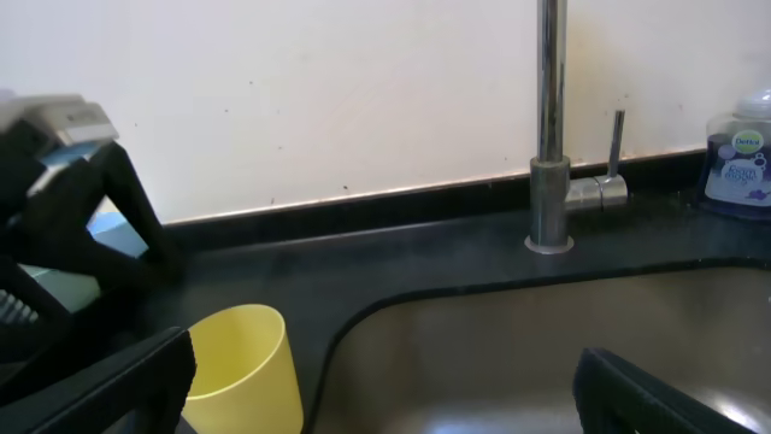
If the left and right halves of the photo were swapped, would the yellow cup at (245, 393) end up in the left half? no
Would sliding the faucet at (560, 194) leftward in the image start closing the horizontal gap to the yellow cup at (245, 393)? yes
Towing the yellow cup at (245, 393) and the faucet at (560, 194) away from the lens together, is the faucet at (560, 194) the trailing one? no
